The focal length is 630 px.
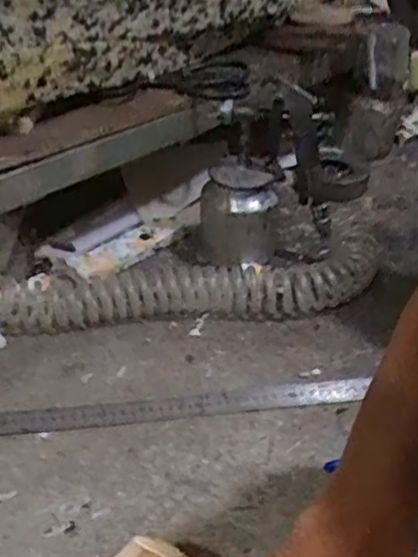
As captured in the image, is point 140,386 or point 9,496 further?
point 140,386

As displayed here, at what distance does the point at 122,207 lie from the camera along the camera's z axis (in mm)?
923

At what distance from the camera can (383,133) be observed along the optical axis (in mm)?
1168

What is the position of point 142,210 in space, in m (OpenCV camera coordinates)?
(-0.098, -0.097, 0.946)

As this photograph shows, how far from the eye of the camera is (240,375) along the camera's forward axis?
69.7 cm

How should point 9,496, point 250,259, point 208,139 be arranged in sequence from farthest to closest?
point 208,139 > point 250,259 > point 9,496

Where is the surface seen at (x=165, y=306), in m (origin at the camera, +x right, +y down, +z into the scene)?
(-0.054, 0.035, 0.775)

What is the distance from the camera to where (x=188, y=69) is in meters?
0.958

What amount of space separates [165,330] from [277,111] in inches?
11.53

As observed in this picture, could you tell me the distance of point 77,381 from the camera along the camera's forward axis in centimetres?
67.1

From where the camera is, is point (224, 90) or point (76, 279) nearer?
point (76, 279)

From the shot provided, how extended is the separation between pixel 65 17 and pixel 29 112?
4.78 inches

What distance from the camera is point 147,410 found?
2.102 feet

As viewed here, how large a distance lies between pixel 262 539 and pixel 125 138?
20.07 inches

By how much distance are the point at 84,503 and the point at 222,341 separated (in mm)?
267

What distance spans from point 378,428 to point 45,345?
473 mm

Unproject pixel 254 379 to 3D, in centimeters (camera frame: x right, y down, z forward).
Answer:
(5.0, 11.2, 69.0)

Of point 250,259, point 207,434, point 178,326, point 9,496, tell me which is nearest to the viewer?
point 9,496

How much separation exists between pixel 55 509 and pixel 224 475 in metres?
0.157

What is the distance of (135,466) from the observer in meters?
0.583

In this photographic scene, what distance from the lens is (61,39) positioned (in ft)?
2.498

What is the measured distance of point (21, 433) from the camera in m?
0.608

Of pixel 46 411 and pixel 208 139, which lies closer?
pixel 46 411
